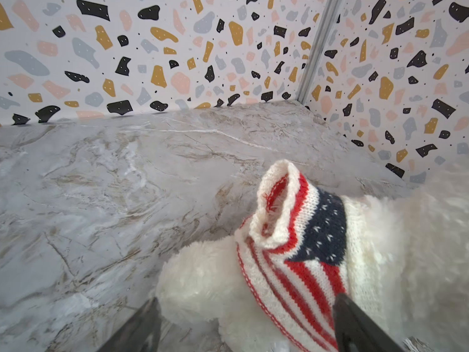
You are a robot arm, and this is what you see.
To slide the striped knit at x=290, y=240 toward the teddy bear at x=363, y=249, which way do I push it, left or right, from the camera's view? right
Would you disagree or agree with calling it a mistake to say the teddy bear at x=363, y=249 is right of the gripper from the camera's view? disagree
